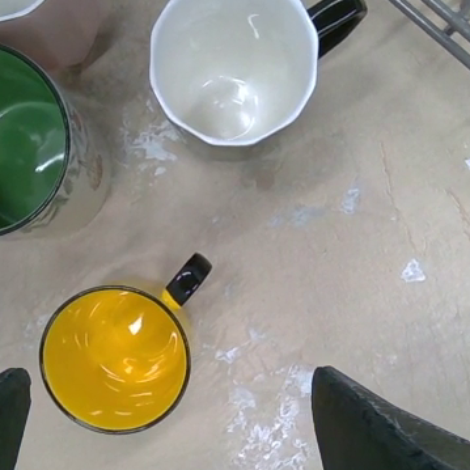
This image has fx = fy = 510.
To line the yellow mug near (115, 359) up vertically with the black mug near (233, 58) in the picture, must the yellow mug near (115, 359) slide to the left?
no
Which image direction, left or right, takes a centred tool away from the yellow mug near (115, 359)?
right
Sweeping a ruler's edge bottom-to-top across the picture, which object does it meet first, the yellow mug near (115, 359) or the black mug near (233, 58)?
the yellow mug
